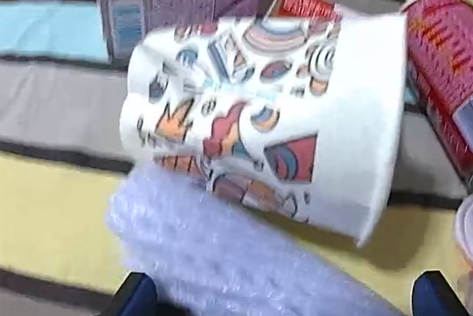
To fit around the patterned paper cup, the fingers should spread two inches.
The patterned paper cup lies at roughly four inches from the camera.
